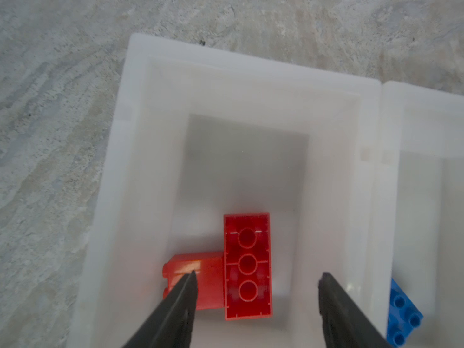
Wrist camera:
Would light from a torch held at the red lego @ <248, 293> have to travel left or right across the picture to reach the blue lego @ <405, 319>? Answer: right
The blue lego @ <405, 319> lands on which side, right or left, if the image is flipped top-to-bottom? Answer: right
